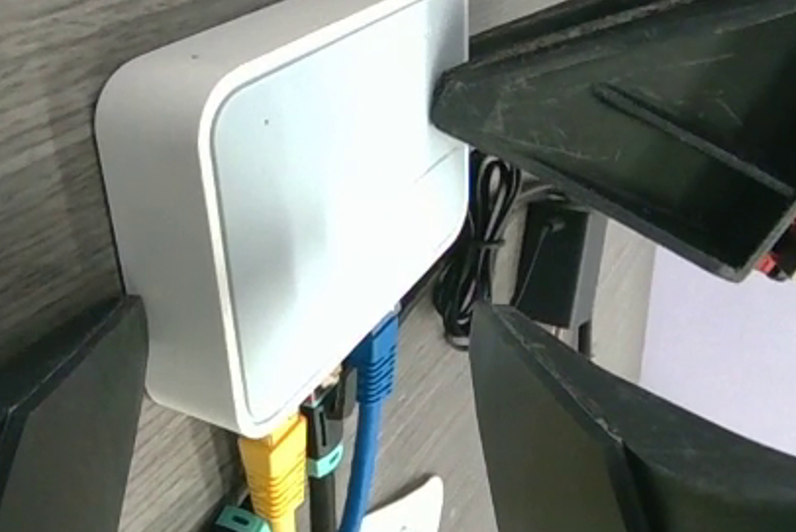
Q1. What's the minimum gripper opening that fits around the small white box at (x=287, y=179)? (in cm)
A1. approximately 7.1 centimeters

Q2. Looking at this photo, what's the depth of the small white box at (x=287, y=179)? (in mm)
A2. approximately 148 millimeters

